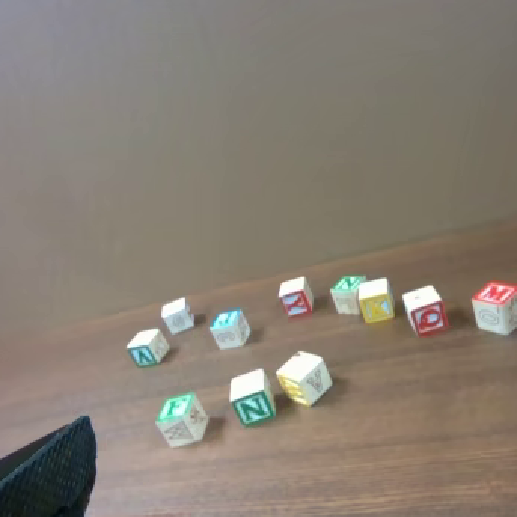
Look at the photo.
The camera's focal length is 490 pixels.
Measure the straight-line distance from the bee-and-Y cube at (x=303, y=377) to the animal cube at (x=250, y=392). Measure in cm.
~4.5 cm

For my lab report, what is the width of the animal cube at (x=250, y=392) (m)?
~0.033 m

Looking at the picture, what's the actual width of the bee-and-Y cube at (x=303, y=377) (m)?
~0.041 m

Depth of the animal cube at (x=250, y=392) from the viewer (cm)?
~39.9 cm

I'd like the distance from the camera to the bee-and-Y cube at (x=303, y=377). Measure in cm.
~39.7 cm

